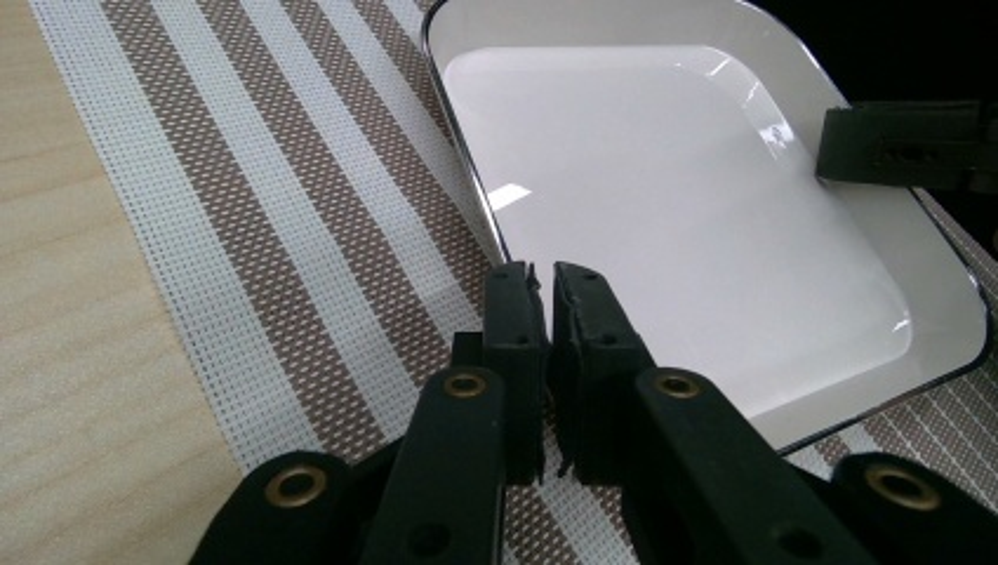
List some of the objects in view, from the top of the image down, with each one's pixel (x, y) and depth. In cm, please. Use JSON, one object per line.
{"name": "white tray", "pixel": [664, 149], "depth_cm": 17.8}
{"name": "striped placemat", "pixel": [288, 177], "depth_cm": 12.7}

